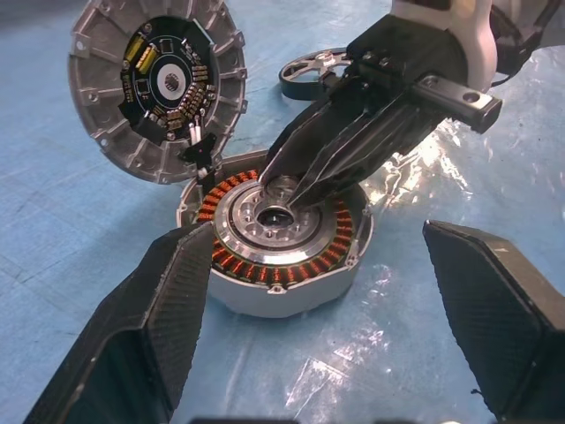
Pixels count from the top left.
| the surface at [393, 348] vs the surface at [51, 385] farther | the surface at [393, 348] |
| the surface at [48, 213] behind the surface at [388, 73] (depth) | 49 mm |
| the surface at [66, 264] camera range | 176 mm |
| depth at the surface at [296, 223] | 165 mm |
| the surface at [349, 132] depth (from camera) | 156 mm |
